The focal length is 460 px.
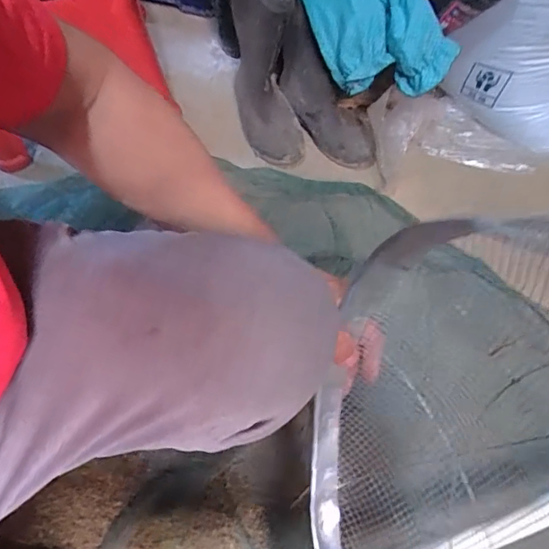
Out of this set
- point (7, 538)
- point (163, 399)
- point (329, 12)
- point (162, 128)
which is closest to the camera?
point (163, 399)

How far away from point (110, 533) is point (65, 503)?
7.5cm

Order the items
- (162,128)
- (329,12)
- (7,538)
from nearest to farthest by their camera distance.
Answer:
1. (162,128)
2. (7,538)
3. (329,12)

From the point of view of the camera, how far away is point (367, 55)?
2.299 feet

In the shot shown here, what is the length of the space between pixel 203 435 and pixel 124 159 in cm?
20.6

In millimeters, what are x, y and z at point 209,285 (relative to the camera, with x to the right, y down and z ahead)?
(-35, 6, 246)

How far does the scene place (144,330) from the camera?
0.245 metres

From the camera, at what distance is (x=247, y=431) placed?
0.293 metres

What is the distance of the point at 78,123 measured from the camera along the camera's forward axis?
1.015 ft

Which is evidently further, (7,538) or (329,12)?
(329,12)

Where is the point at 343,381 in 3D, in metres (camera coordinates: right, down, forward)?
(0.064, 0.100, 0.435)

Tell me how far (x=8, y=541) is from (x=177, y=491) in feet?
0.737

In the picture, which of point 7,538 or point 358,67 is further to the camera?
point 358,67

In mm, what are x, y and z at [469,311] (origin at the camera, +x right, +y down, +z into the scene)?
(310, 58, 740)

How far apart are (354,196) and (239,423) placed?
0.595 meters

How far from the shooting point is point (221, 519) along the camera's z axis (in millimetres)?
627

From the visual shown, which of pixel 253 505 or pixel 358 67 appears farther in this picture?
pixel 358 67

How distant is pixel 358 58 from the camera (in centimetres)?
71.0

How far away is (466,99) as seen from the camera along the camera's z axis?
0.831 metres

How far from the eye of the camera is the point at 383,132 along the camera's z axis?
0.859m

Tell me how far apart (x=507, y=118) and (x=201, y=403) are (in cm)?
82.0

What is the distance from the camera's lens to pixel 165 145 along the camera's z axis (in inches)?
13.35

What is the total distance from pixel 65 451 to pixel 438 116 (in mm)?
859
